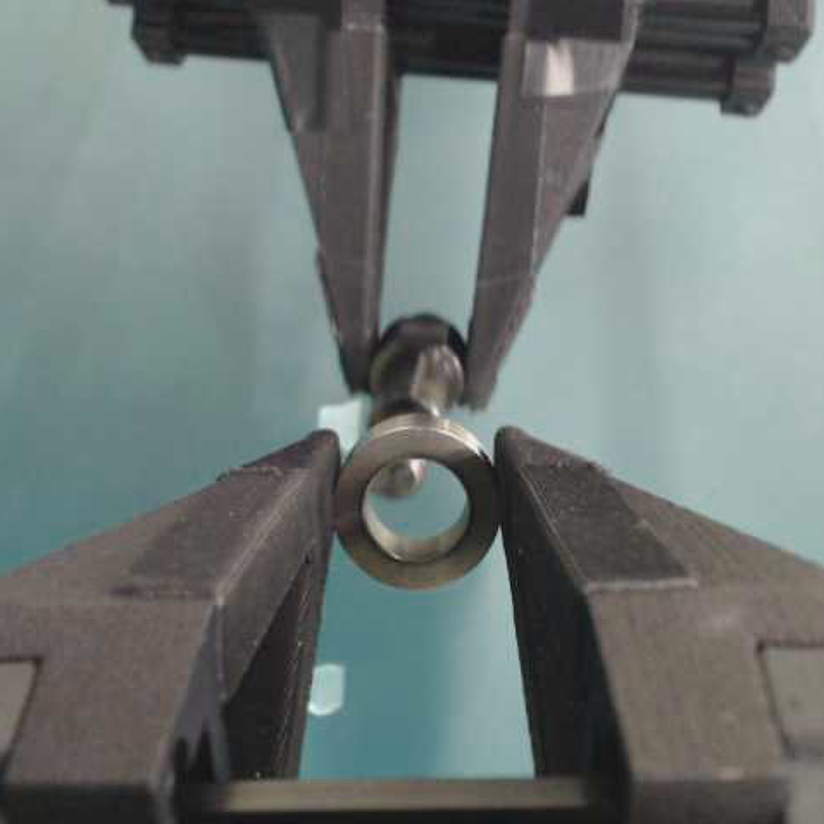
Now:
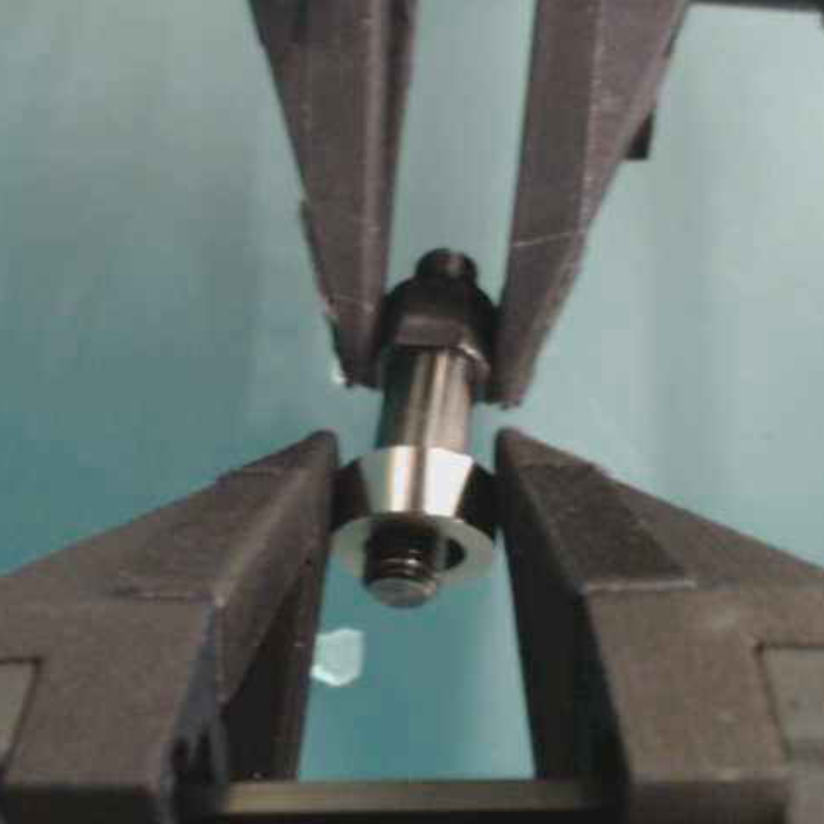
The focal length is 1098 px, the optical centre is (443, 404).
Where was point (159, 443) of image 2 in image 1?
[160, 499]
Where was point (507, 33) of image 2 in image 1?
[470, 143]
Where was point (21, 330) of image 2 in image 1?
[35, 400]
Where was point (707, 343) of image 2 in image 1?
[654, 410]
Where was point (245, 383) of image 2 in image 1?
[238, 446]
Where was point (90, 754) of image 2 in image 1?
on the gripper
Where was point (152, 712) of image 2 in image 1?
on the gripper
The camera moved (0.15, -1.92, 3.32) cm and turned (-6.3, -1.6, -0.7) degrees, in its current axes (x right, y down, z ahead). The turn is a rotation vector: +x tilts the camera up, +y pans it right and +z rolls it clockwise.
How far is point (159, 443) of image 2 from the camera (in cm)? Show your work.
Match in image 1: (160, 499)
Lens distortion: small
Corrected for the turn = (160, 499) rotated by (6.3, 1.6, 0.7) degrees = (193, 375)
Shift in y = 375 − 443 = -68 px
Pixels from centre = 375 − 404 = -29 px
Depth = (focal length × move down − pixels from centre × move ahead) / shift = (1098 × (-1.92) − (-29) × 3.32) / (-68) = (-2108.16 − (-96.28)) / (-68) = -2011.88 / (-68) = 29.6 cm
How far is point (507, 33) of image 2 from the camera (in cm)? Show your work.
Match in image 1: (470, 143)
Lens distortion: small
Corrected for the turn = (470, 143) rotated by (6.3, 1.6, 0.7) degrees = (506, 12)
Shift in y = 12 − 33 = -21 px
Pixels from centre = 12 − 404 = -392 px
Depth = (focal length × move down − pixels from centre × move ahead) / shift = (1098 × (-1.92) − (-392) × 3.32) / (-21) = (-2108.16 − (-1301.44)) / (-21) = -806.72 / (-21) = 38.4 cm
